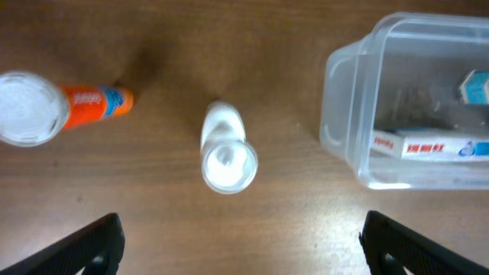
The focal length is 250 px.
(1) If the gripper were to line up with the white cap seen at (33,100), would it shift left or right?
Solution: From what I can see, left.
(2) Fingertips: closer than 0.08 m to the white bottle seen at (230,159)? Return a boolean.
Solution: True
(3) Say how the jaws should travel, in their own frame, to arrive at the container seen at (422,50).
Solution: You'd move 20.7 cm to the right, 3.8 cm up and 23.2 cm forward.
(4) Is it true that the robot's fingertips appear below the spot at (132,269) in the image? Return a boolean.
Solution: False.
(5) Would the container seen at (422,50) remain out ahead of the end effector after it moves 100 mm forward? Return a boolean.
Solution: True
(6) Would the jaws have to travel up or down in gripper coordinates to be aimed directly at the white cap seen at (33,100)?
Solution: To aim directly at the white cap seen at (33,100), the end effector must shift, in its own frame, up.
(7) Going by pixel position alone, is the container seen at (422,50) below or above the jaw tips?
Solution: In the picture, the container seen at (422,50) is above the jaw tips.
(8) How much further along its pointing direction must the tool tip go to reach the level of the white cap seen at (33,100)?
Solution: 4.4 cm or so.
